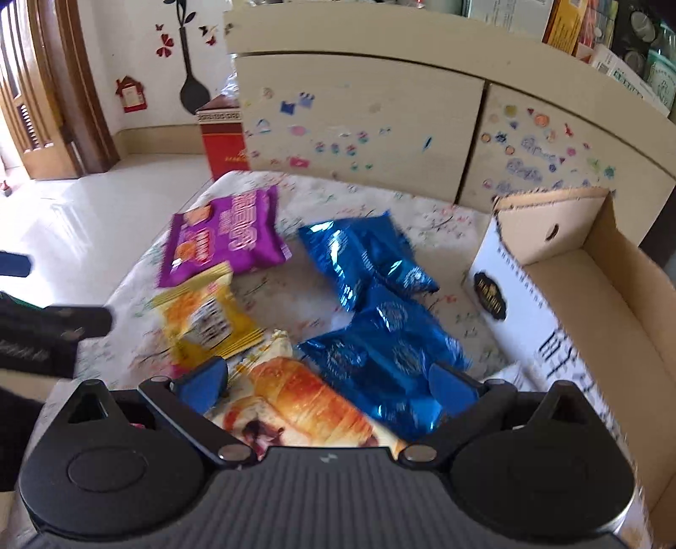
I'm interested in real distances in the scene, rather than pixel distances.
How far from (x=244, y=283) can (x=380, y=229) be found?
0.114m

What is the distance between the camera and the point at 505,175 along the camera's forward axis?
277mm

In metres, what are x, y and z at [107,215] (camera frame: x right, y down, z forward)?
(-0.702, -0.233, 0.799)

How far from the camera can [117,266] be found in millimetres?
660

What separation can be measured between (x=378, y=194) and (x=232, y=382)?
26.2 cm

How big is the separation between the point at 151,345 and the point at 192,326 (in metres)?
0.046

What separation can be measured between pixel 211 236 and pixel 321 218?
11.4 centimetres

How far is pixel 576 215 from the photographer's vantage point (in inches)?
8.76

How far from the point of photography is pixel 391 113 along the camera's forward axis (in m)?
0.275

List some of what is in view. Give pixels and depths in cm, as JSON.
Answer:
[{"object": "bread packet", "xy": [304, 401], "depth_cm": 13.0}, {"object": "cardboard box", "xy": [592, 296], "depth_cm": 22.6}]

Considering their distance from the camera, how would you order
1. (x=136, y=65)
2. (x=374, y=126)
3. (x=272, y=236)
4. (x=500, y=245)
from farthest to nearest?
(x=136, y=65) → (x=374, y=126) → (x=272, y=236) → (x=500, y=245)

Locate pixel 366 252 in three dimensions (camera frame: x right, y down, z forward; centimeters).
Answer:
(2.7, -2.6, 21.8)

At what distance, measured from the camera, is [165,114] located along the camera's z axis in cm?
89.1

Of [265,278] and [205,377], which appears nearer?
[205,377]

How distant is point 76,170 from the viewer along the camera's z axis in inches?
38.86

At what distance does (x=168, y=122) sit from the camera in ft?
3.012

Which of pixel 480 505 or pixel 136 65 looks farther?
pixel 136 65

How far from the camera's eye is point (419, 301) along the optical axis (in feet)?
0.776
